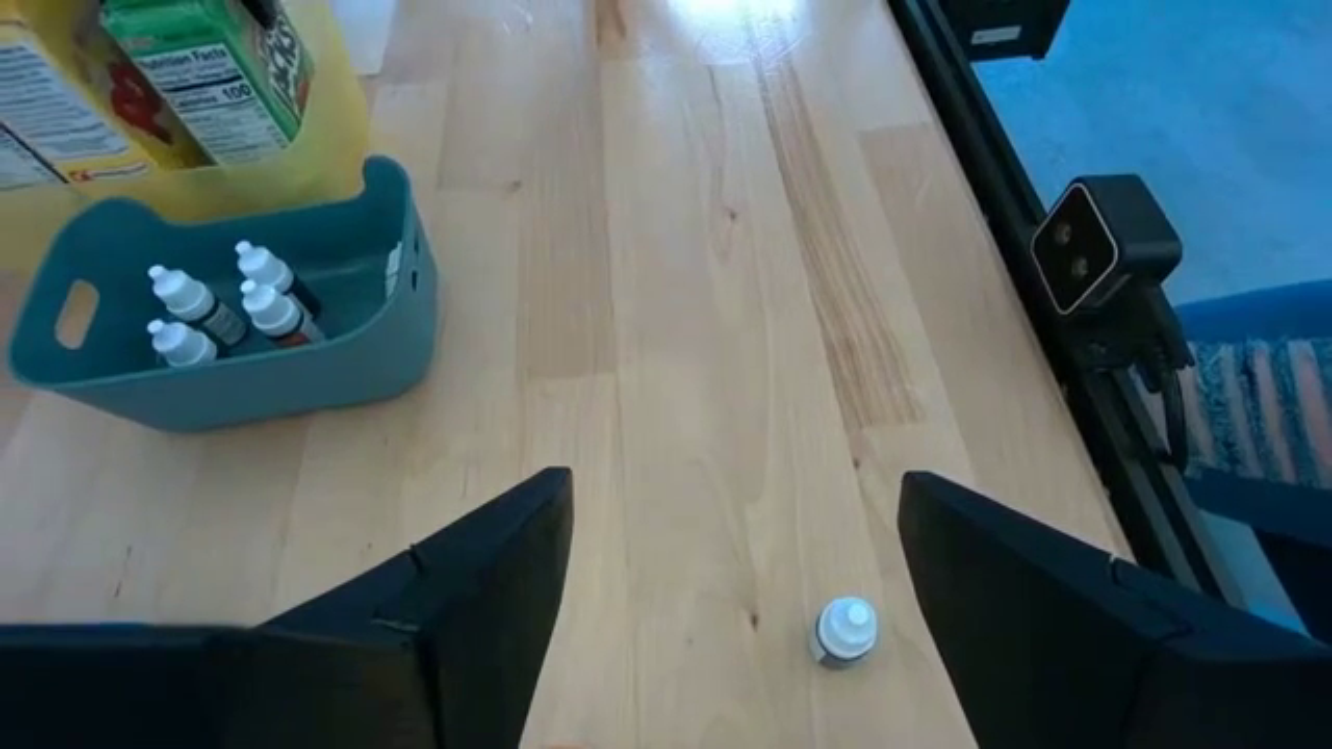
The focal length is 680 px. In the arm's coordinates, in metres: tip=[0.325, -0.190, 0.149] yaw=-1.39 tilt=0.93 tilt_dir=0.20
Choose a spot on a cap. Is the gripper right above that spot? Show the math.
Cap: at (848, 623)
Spot straight below the gripper: (717, 673)
Error right in the image ≈ 0.040 m
Error up in the image ≈ 0.007 m
Image right, in the arm's axes = (cos(yaw), sin(yaw)) = (cos(-1.39), sin(-1.39)) = (0.180, -0.984)
Image up, in the arm's axes = (-sin(yaw), cos(yaw)) = (0.984, 0.180)
Move = error right × image right + error up × image up = 0.040 × (0.180, -0.984) + 0.007 × (0.984, 0.180) = (0.014, -0.038) m
Target = tip + move = (0.325, -0.190) + (0.014, -0.038) = (0.339, -0.228) m
Length of the move = √(0.014² + (-0.038)²) = 0.040 m
Lined up (within 0.02 m)? 0.040 ≥ 0.02, so no
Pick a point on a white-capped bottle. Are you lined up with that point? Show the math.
White-capped bottle: at (182, 344)
Spot straight below the gripper: (717, 673)
Error right in the image ≈ -0.218 m
Error up in the image ≈ 0.121 m
Image right, in the arm's axes = (cos(yaw), sin(yaw)) = (cos(-1.39), sin(-1.39)) = (0.180, -0.984)
Image up, in the arm's axes = (-sin(yaw), cos(yaw)) = (0.984, 0.180)
Move = error right × image right + error up × image up = -0.218 × (0.180, -0.984) + 0.121 × (0.984, 0.180) = (0.080, 0.236) m
Target = tip + move = (0.325, -0.190) + (0.080, 0.236) = (0.405, 0.046) m
Length of the move = √(0.080² + 0.236²) = 0.249 m
Lined up (within 0.02 m)? 0.249 ≥ 0.02, so no
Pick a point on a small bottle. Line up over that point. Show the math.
Small bottle: at (192, 302)
Spot straight below the gripper: (717, 673)
Error right in the image ≈ -0.228 m
Error up in the image ≈ 0.147 m
Image right, in the arm's axes = (cos(yaw), sin(yaw)) = (cos(-1.39), sin(-1.39)) = (0.180, -0.984)
Image up, in the arm's axes = (-sin(yaw), cos(yaw)) = (0.984, 0.180)
Move = error right × image right + error up × image up = -0.228 × (0.180, -0.984) + 0.147 × (0.984, 0.180) = (0.104, 0.251) m
Target = tip + move = (0.325, -0.190) + (0.104, 0.251) = (0.429, 0.061) m
Length of the move = √(0.104² + 0.251²) = 0.272 m
Lined up before moving (within 0.02 m)? 0.272 ≥ 0.02, so no
